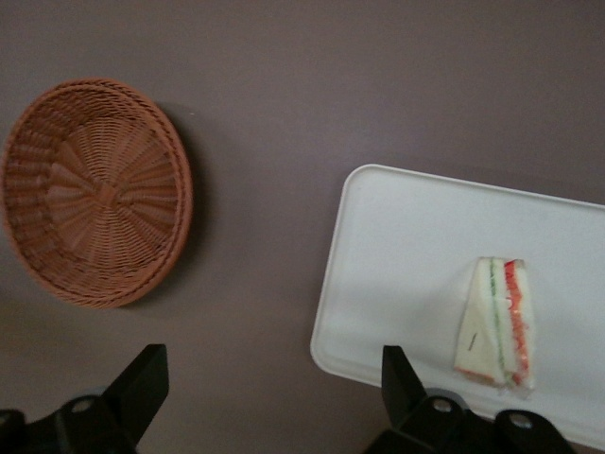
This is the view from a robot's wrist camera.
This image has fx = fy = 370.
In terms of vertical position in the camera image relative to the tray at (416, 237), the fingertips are further down.
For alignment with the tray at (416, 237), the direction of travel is right.
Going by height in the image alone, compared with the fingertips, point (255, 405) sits lower.
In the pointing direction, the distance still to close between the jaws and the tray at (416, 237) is 11.0 in.
